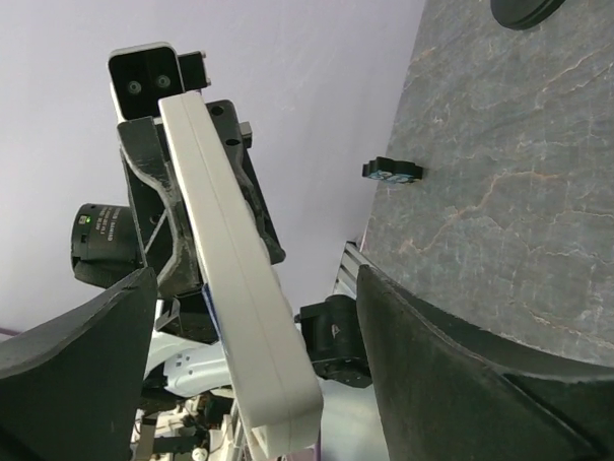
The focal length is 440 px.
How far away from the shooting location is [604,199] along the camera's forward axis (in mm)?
355

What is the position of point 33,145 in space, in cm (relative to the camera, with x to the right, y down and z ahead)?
(-42.6, -13.3, 64.0)

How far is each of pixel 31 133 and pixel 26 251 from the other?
0.194m

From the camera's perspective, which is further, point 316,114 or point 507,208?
point 316,114

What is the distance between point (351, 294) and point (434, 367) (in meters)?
0.665

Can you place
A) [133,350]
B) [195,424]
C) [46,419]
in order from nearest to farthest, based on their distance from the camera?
[46,419] < [133,350] < [195,424]

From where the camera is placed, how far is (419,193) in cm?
60.6

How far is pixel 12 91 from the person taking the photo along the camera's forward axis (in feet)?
2.012

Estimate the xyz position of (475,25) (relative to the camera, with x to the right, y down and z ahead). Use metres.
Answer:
(0.202, -0.247, 0.549)

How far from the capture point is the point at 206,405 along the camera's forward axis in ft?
4.496

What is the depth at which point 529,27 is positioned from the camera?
459 mm

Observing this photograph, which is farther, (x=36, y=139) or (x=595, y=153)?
(x=36, y=139)

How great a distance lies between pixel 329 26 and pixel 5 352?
0.716 meters

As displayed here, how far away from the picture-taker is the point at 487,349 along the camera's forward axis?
0.082 meters

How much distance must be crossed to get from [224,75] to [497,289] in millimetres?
494

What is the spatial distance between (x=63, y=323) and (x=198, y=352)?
1.490ft

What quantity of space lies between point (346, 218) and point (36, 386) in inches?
28.85

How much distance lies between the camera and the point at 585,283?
35.7cm

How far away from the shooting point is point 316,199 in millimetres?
767

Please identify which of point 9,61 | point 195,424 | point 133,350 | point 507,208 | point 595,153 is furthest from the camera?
point 195,424

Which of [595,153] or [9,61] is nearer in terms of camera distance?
[595,153]

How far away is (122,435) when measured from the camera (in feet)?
0.360

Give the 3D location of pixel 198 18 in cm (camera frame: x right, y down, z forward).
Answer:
(-16.6, -32.3, 64.9)
